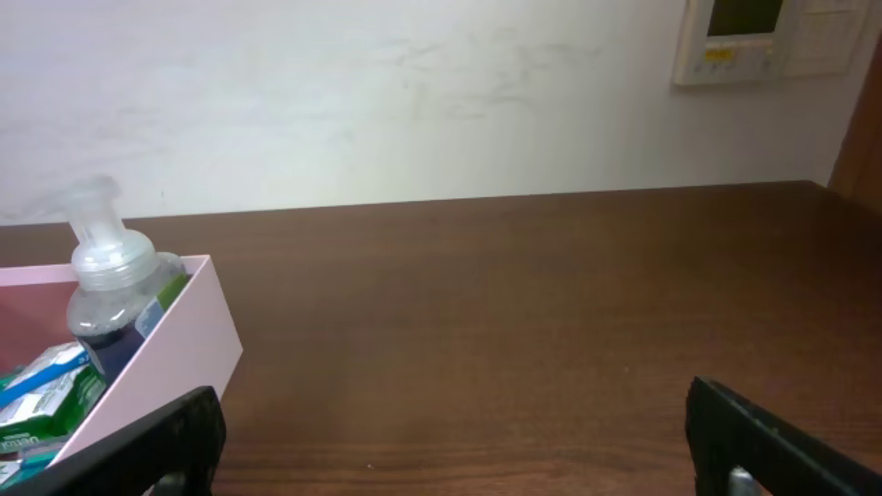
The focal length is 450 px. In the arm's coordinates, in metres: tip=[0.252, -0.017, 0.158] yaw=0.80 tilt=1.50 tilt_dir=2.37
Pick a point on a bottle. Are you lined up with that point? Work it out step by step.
Bottle: at (105, 281)
Where the gripper would land if lowered straight down: below the picture
Gap right in the picture ≈ -0.196 m
Gap up in the picture ≈ 0.149 m
Picture right, in the arm's axes = (cos(yaw), sin(yaw)) = (cos(0.80), sin(0.80)) = (0.697, 0.717)
Picture up, in the arm's axes = (-sin(yaw), cos(yaw)) = (-0.717, 0.697)
Move = gap right · picture right + gap up · picture up = -0.196 · (0.697, 0.717) + 0.149 · (-0.717, 0.697) = (-0.243, -0.037) m
New position = tip + move = (0.252, -0.017) + (-0.243, -0.037) = (0.009, -0.054) m
Distance to move = √((-0.243)² + (-0.037)²) = 0.246 m
Lined up (within 0.02 m)? 0.246 ≥ 0.02, so no
